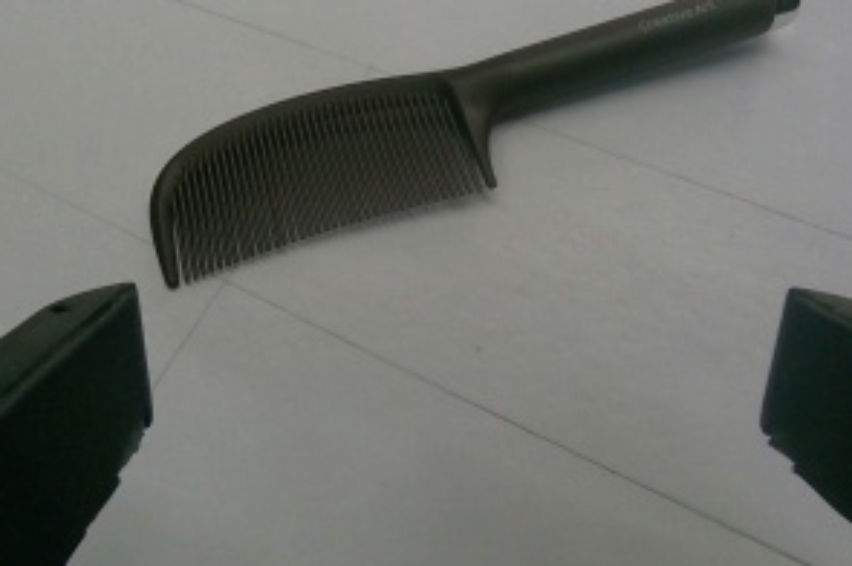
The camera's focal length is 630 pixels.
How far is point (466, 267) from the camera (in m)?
0.190
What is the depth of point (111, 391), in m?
0.082
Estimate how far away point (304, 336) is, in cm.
18.5
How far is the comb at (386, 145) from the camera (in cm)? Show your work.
Actual span ≈ 21.8 cm
Edges: (152, 218), (786, 21)
Span in pixels = √((786 − 152)² + (218 − 21)²) = 664 px
Distance = focal length × actual span / span in pixels = 630 × 21.8 / 664 = 20.7 cm
